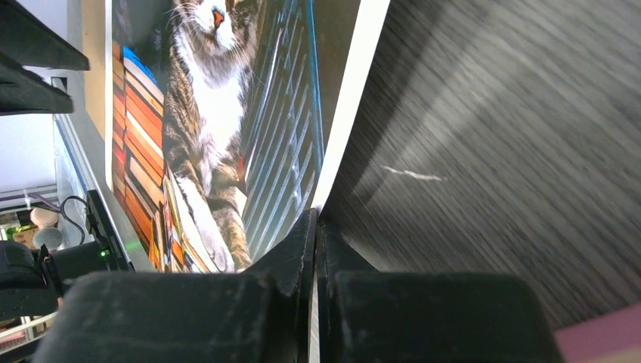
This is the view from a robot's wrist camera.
Question: What depth does the camera see the surface at column 366, row 41 at? Measure in cm.
Answer: 11.7

Question: Estimate the distance from the camera to the surface at column 137, row 66. Measure in cm.
Answer: 26.2

Question: What's the camera's distance to the surface at column 247, row 21? Measure in cm.
Answer: 16.0

Question: Camera-to-surface at column 110, row 147 range? Measure in cm.
Answer: 35.1

Question: is the surface at column 220, row 206 nearer to camera compared to the surface at column 269, row 126
Answer: nope

Question: Please compute the straight-line distance between the surface at column 137, row 66 and the surface at column 366, row 41. Measure in cm.
Answer: 22.4

